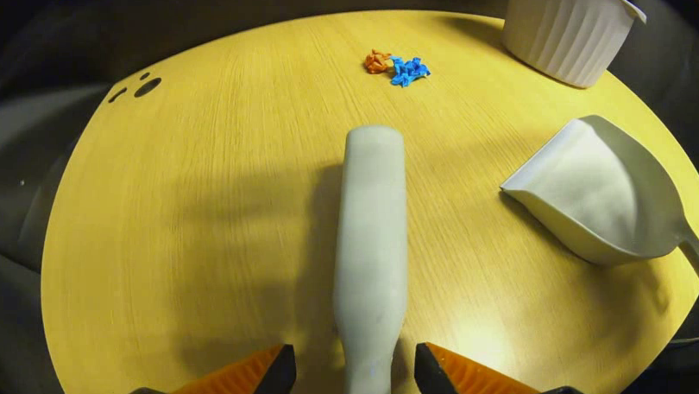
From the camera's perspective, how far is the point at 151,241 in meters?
0.191

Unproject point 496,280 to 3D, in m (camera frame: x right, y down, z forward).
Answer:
(0.103, 0.063, 0.164)

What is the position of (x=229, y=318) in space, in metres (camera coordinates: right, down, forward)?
(-0.082, 0.091, 0.158)

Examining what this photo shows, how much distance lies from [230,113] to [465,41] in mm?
368

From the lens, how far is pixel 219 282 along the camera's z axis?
172mm

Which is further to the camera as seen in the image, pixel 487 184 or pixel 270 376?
pixel 487 184

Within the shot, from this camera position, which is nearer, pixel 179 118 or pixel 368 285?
pixel 368 285

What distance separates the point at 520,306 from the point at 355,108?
239 millimetres

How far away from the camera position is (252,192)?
0.211 metres

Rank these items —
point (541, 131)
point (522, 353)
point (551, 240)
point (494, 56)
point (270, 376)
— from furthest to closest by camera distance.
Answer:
point (494, 56)
point (541, 131)
point (551, 240)
point (522, 353)
point (270, 376)

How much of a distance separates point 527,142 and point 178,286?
0.343 m

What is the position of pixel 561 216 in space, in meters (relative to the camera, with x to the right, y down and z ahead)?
(0.159, 0.011, 0.162)

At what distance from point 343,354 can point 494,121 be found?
0.889 feet

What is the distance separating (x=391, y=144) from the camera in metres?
0.153

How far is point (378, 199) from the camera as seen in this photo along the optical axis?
0.134 meters

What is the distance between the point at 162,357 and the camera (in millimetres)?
139

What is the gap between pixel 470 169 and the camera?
0.214 metres

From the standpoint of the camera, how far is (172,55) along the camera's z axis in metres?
0.395

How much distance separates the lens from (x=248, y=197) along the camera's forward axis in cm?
20.8

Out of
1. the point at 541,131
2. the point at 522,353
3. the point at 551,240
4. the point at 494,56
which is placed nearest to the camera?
the point at 522,353

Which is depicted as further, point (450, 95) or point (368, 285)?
point (450, 95)

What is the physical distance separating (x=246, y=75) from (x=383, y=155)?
0.263m

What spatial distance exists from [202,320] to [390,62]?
34.1 cm
